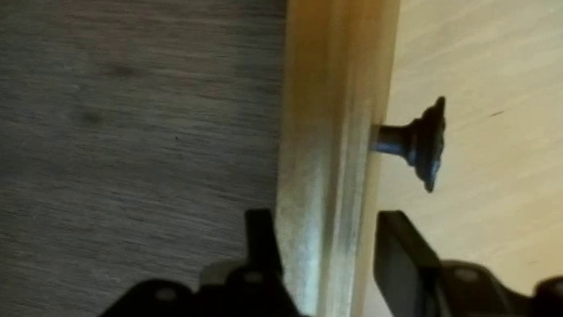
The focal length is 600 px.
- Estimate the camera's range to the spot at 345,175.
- Approximately 6.3 inches
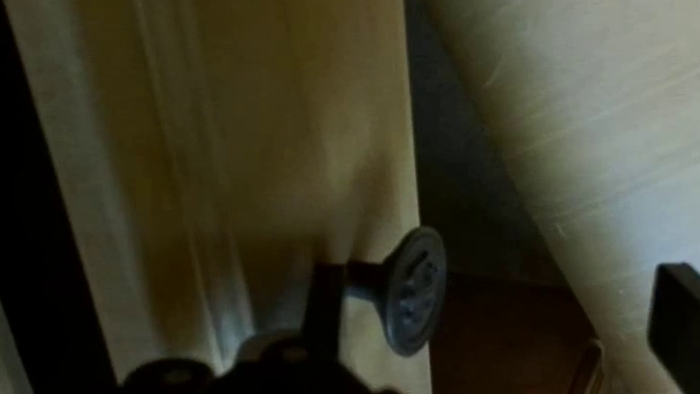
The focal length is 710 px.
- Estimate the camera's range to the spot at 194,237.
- Approximately 5.2 inches
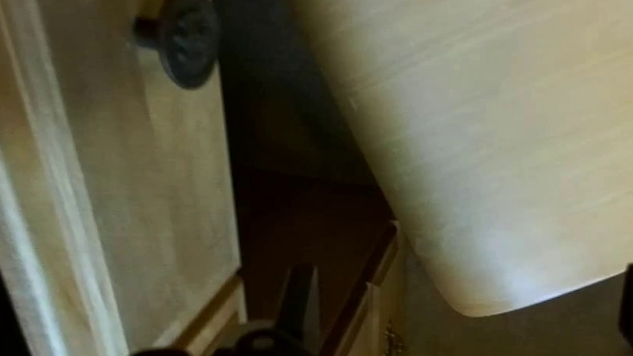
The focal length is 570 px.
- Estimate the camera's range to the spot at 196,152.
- Approximately 9.2 inches
